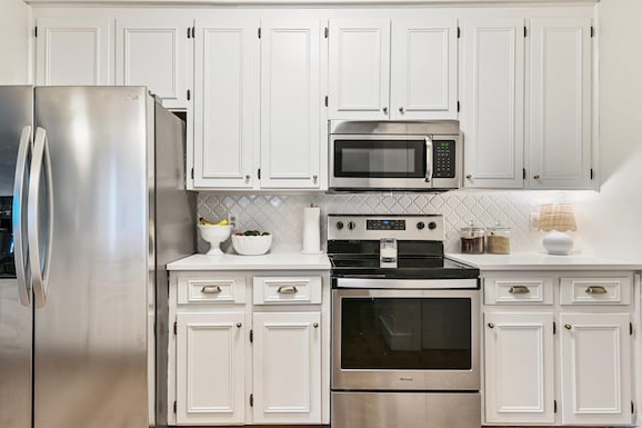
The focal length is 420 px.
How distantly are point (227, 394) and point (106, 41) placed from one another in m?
2.18

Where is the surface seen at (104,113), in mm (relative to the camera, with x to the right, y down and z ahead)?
(-987, -456, 1921)

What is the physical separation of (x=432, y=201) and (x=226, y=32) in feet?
5.63

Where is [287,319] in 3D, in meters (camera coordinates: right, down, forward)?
(-0.18, 0.56, 2.21)

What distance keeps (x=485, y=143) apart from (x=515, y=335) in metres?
1.13

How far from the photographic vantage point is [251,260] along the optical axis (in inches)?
92.1

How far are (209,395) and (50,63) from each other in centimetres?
216

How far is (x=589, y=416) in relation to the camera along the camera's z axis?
2208 millimetres

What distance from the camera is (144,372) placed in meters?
1.94

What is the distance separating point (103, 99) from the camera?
1.92 metres

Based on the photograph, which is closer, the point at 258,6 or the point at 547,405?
the point at 547,405

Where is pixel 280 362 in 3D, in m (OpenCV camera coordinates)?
(-0.21, 0.78, 2.20)

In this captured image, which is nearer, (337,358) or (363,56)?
(337,358)

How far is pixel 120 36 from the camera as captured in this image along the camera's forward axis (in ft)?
8.42

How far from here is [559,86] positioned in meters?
2.60

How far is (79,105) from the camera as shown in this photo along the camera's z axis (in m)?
1.91

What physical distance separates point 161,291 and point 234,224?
0.85 meters

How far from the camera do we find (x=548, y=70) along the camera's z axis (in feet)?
8.54

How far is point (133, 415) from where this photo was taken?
1922 mm

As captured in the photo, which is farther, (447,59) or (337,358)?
(447,59)

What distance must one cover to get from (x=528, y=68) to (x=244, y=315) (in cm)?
223
